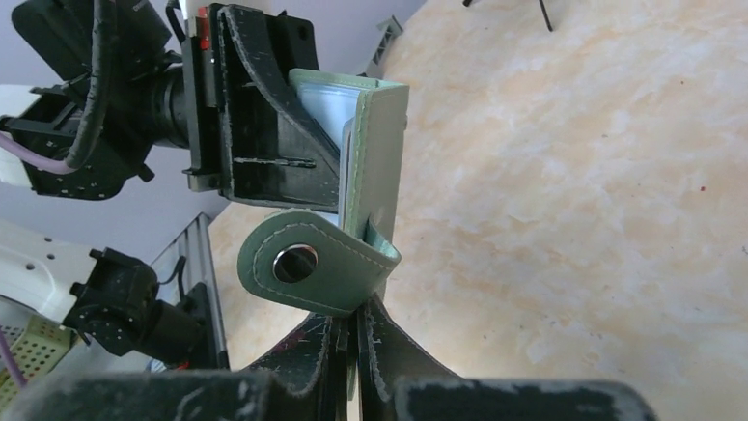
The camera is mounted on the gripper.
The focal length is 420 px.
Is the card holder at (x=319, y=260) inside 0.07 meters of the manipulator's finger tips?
Yes

